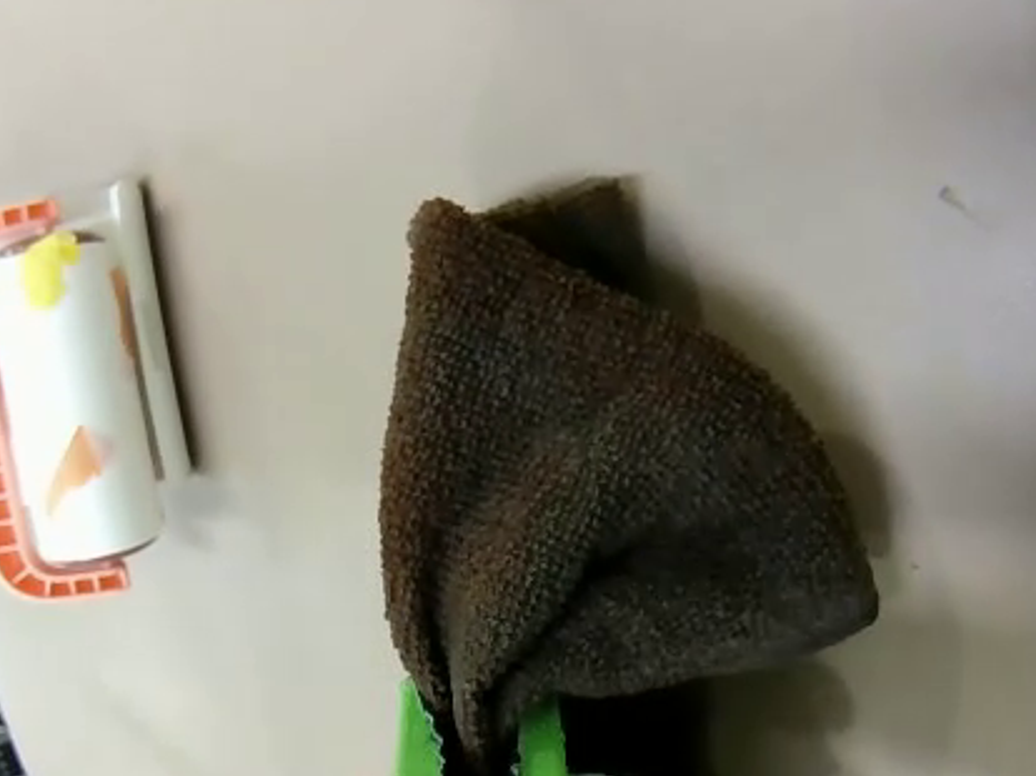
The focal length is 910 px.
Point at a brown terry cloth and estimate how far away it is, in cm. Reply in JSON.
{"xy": [614, 519], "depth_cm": 12.5}
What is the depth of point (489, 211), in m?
0.192
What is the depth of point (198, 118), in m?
0.263
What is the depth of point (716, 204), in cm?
15.6
